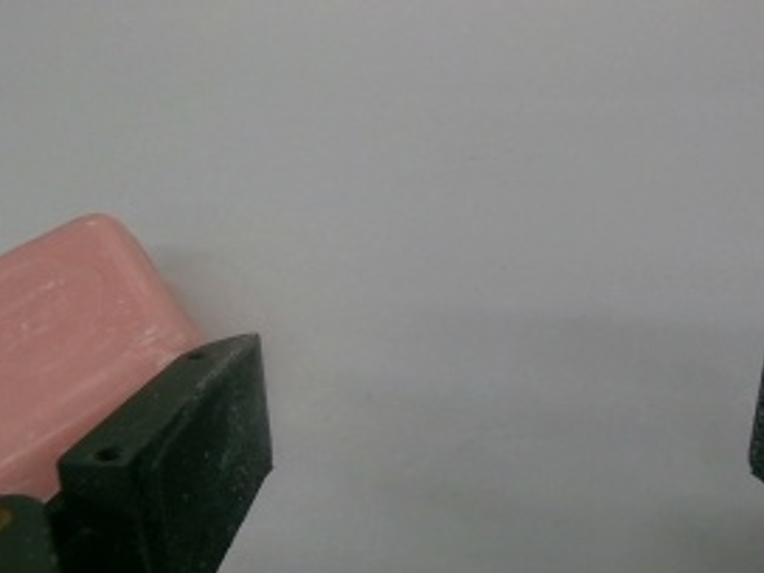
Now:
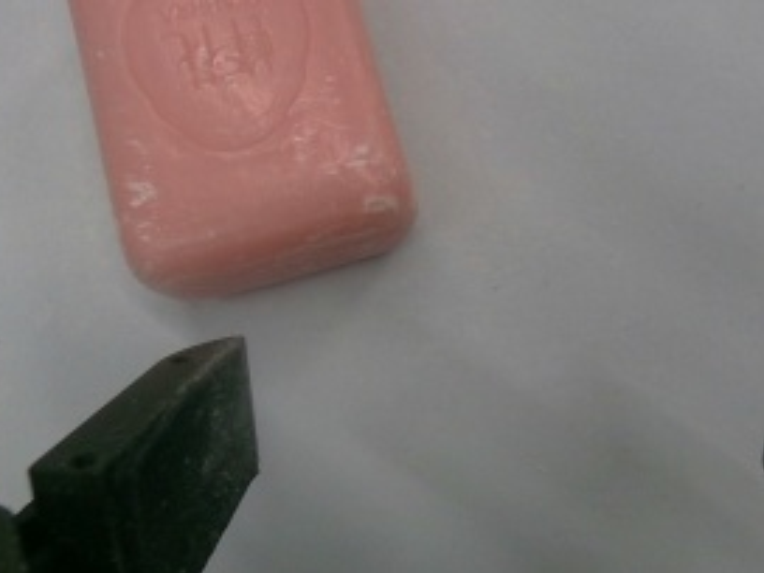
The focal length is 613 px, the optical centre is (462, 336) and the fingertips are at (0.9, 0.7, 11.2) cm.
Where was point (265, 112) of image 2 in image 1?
[73, 341]
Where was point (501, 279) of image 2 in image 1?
[328, 411]
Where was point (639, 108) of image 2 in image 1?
[401, 262]
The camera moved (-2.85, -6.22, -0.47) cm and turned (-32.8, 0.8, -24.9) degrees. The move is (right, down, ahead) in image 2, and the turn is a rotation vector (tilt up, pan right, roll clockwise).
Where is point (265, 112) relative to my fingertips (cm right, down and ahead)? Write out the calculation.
In image 1: (73, 341)
Lens distortion: small
Corrected for the turn = (73, 341) rotated by (32.8, -0.8, 24.9) degrees = (81, -283)
Disparity in y = -283 - 112 = -395 px
Pixels from centre = -283 - 336 = -619 px
Depth = (focal length · move down - pixels from centre · move ahead) / disparity = (613 · (-6.22) - (-619) · (-0.47)) / (-395) = (-3812.86 - 290.93) / (-395) = -4103.79 / (-395) = 10.4 cm
Right of the camera = (x - centre x) · depth / focal length = (265 - 462) · 10.4 / 613 = -3.3 cm
Down from the camera = (y - centre y) · depth / focal length = (112 - 336) · 10.4 / 613 = -3.8 cm
Offset = (right, down, depth) - fingertips = (-3.3, -3.8, 10.4) - (0.9, 0.7, 11.2) = (-4.2, -4.5, -0.8) cm
If I closed now, would that point be between the fingertips? no
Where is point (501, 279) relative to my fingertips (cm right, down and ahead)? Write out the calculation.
In image 1: (328, 411)
Lens distortion: small
Corrected for the turn = (328, 411) rotated by (32.8, -0.8, 24.9) degrees = (363, -28)
Disparity in y = -28 - 279 = -307 px
Pixels from centre = -28 - 336 = -364 px
Depth = (focal length · move down - pixels from centre · move ahead) / disparity = (613 · (-6.22) - (-364) · (-0.47)) / (-307) = (-3812.86 - 171.08) / (-307) = -3983.94 / (-307) = 13.0 cm
Right of the camera = (x - centre x) · depth / focal length = (501 - 462) · 13.0 / 613 = 0.8 cm
Down from the camera = (y - centre y) · depth / focal length = (279 - 336) · 13.0 / 613 = -1.2 cm
Offset = (right, down, depth) - fingertips = (0.8, -1.2, 13.0) - (0.9, 0.7, 11.2) = (-0.1, -1.9, 1.8) cm
If I closed now, would that point be between the fingertips? no
